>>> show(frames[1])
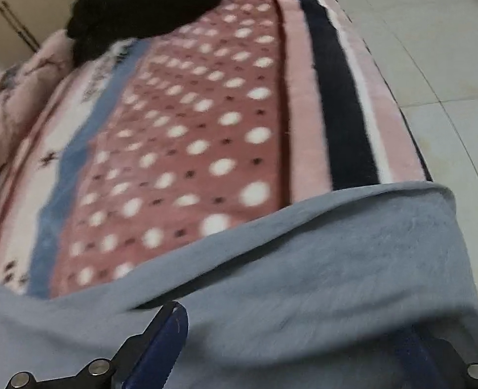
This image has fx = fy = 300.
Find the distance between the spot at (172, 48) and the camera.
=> The depth is 45.8 centimetres.
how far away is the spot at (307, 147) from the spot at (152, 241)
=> The distance is about 14.0 centimetres.
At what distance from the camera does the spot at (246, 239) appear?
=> 17.7 centimetres, roughly.
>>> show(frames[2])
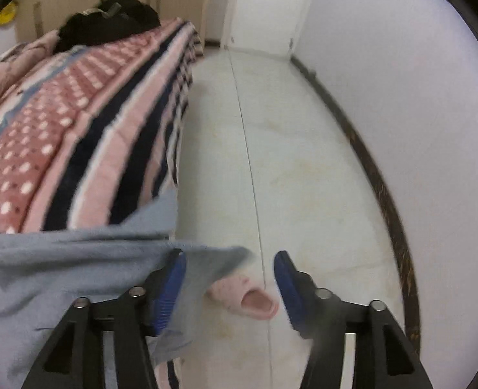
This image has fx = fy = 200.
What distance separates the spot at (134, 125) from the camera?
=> It's 22.8 centimetres away.
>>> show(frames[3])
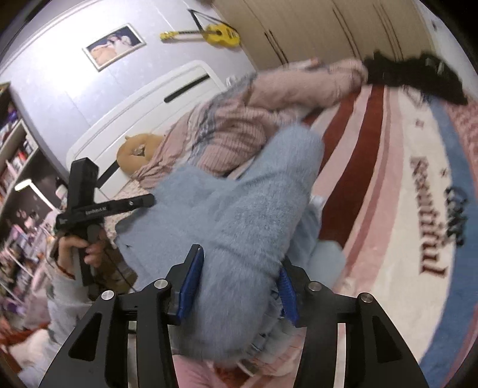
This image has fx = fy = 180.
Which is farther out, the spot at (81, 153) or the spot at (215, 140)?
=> It's the spot at (81, 153).
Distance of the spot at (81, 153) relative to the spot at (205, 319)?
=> About 136.8 centimetres, straight-line.
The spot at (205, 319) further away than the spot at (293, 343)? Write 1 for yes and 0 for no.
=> 0
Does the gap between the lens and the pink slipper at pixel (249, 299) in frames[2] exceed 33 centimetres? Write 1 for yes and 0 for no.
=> 1
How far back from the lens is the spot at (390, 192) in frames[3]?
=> Close to 26.5 centimetres.
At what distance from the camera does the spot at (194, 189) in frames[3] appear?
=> It's 26.9 centimetres away.
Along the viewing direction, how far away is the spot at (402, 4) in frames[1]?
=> 123.6 centimetres or so.
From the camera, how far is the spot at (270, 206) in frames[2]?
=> Roughly 82.3 centimetres from the viewpoint.
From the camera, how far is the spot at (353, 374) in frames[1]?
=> The camera is 12.2 centimetres from the spot at (353, 374) in frames[1].
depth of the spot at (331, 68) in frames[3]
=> Its depth is about 65.3 centimetres.
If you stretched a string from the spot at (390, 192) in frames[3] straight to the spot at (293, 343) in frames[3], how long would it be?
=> Around 32.1 centimetres.
